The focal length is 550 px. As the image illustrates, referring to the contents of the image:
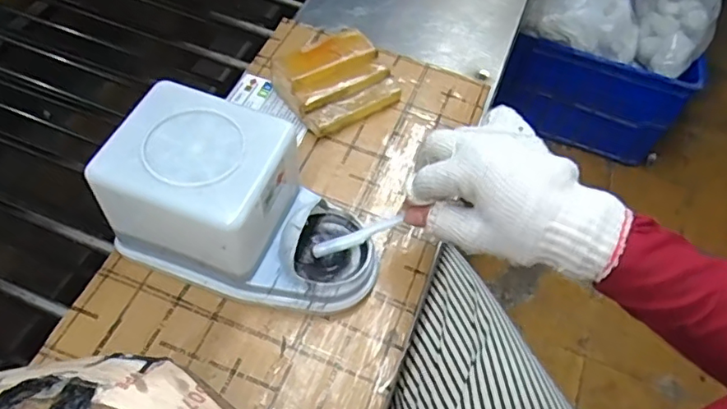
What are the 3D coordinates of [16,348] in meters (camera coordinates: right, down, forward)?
(-0.423, 0.176, 0.677)

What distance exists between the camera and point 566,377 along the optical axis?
1.262 metres

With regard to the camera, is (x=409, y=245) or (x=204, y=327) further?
(x=409, y=245)

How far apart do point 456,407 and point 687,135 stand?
1670 mm

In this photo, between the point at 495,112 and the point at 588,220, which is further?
the point at 495,112

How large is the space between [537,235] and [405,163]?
0.189 metres

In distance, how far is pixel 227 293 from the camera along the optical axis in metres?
0.406

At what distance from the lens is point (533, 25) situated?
1.374m

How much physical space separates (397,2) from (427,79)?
0.438ft

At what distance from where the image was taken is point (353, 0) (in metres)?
0.641

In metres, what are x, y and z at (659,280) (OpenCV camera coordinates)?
(0.181, 0.046, 0.338)

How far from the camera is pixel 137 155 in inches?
13.94

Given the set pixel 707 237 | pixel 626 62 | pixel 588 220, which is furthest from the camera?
pixel 707 237

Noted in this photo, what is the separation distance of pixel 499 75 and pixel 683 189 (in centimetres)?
131.8

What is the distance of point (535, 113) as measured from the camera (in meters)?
1.559

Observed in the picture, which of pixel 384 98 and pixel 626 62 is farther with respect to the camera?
pixel 626 62

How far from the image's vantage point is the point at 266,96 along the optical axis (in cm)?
53.7

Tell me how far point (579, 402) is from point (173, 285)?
1.103 metres

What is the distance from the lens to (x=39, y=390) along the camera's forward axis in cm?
24.1

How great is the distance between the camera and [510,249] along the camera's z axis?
1.142 ft

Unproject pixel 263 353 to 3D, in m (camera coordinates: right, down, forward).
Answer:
(-0.071, 0.106, 0.395)

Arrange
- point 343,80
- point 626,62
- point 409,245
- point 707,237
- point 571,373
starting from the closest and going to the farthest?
1. point 409,245
2. point 343,80
3. point 571,373
4. point 626,62
5. point 707,237

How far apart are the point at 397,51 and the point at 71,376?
456 mm
